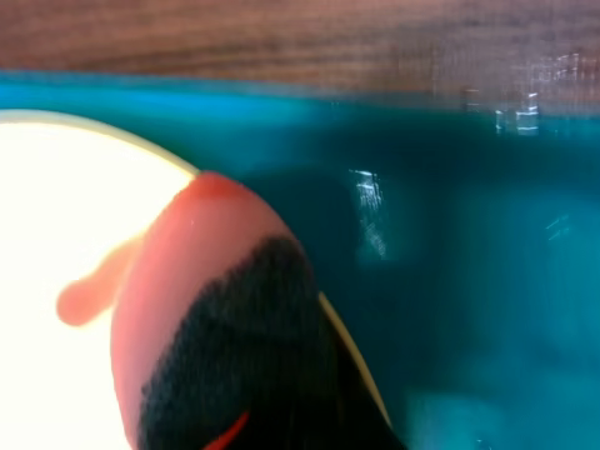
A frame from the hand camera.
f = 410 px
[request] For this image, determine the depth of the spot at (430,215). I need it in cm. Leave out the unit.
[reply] 9.5
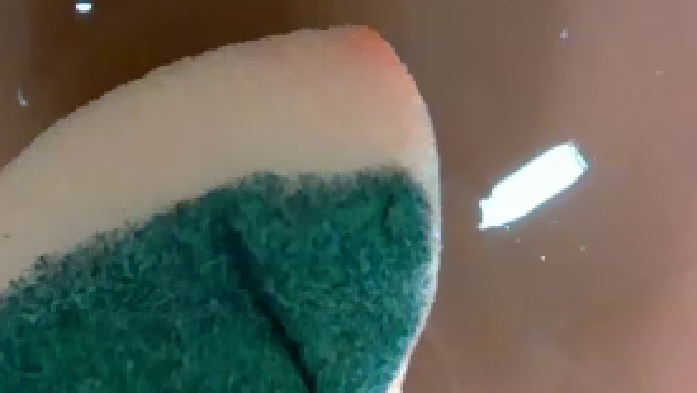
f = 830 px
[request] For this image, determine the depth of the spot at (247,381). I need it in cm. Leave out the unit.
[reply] 7.5
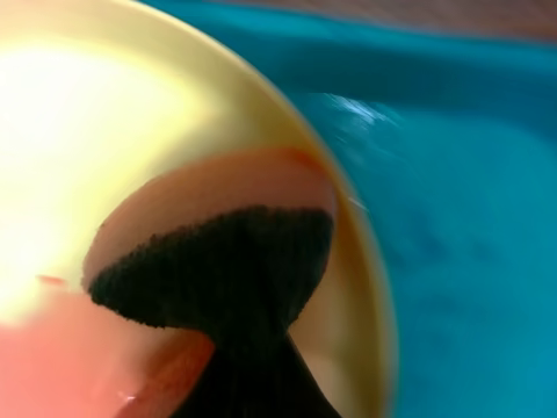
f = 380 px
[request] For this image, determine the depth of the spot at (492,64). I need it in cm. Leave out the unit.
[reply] 10.2
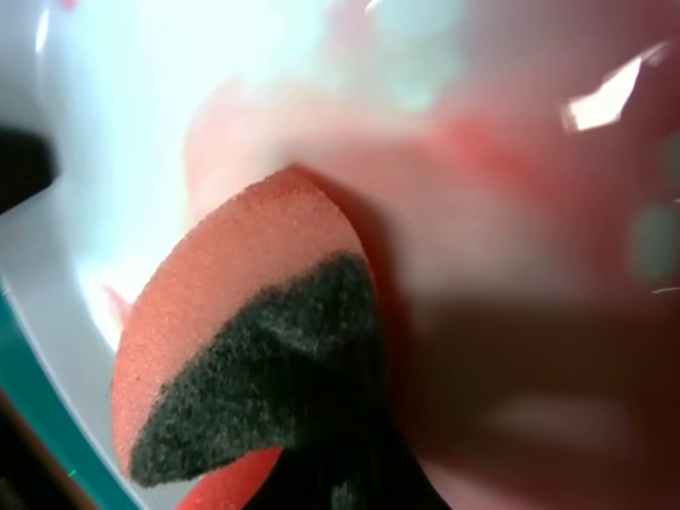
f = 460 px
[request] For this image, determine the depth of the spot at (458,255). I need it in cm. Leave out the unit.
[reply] 8.1
